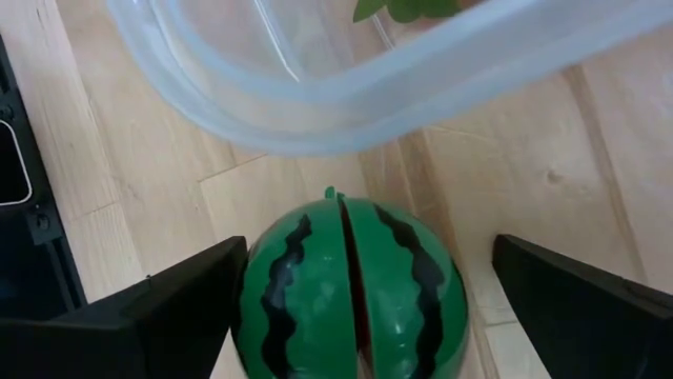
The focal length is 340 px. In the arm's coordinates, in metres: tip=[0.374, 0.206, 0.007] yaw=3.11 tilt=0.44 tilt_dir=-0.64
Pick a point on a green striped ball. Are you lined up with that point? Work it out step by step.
Green striped ball: pixel (352, 284)
Where the gripper would land: (370, 248)
Error right in the image ≈ 0.006 m (measured parallel to the ground, though from here the point appears left of the landing spot)
Error up in the image ≈ 0.002 m
Image right, in the arm's axes = (cos(yaw), sin(yaw)) = (cos(3.11), sin(3.11)) = (-1.000, 0.032)
Image up, in the arm's axes = (-sin(yaw), cos(yaw)) = (-0.032, -1.000)
Move = error right × image right + error up × image up = 0.006 × (-1.000, 0.032) + 0.002 × (-0.032, -1.000) = (-0.006, -0.002) m
New position = tip + move = (0.374, 0.206) + (-0.006, -0.002) = (0.368, 0.204) m
Distance to move = √((-0.006)² + (-0.002)²) = 0.006 m
Lined up (within 0.02 m)? 0.006 < 0.02, so yes
